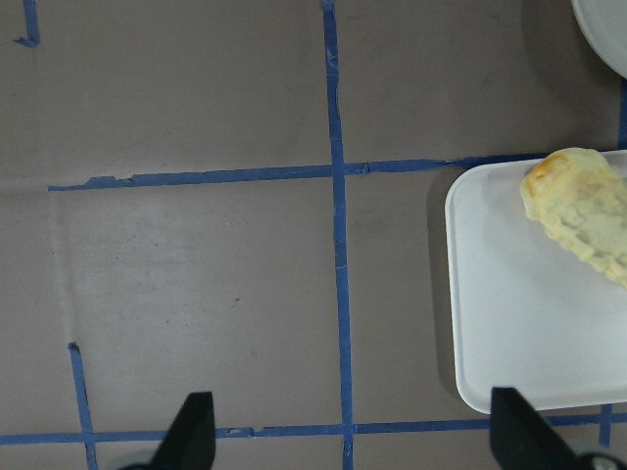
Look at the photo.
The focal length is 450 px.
<question>what's the in-plane offset to the bread from the tool tip's line
Use a full sentence.</question>
<answer>Relative to where the gripper currently aims, the bread lies 179 mm to the right and 73 mm up.</answer>
<question>Side offset from my fingertips to the plate @ (541, 320)? Use a full sentence.</question>
<answer>Seen from the wrist camera, the plate @ (541, 320) is offset from the fingertips by 186 mm to the right.</answer>
<question>Would the plate @ (541, 320) remain out ahead of the end effector after it moves 400 mm forward?</question>
<answer>no</answer>
